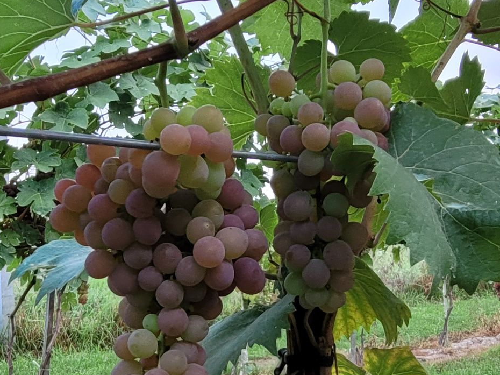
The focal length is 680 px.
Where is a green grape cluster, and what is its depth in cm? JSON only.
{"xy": [316, 181], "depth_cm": 43.3}
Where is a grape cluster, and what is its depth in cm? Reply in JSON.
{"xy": [166, 257], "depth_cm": 39.3}
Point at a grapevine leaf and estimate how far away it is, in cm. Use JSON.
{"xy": [445, 197], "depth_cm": 40.2}
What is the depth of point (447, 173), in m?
0.401
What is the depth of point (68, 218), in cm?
43.0
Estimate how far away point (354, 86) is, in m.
0.432
